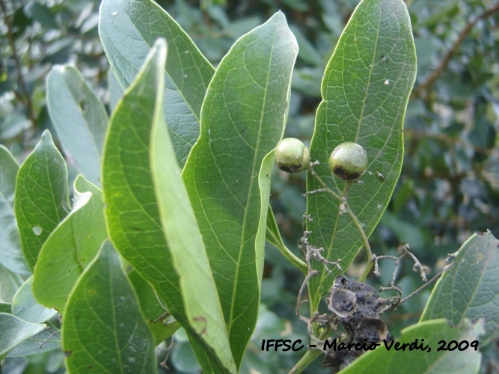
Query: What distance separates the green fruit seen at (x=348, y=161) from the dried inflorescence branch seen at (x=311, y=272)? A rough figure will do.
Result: Approximately 0.03 meters
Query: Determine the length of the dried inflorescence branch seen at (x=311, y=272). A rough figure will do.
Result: Approximately 0.03 meters
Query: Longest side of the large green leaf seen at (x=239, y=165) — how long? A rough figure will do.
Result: Approximately 0.09 meters
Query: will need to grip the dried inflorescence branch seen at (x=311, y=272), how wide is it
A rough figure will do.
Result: Approximately 0.01 meters
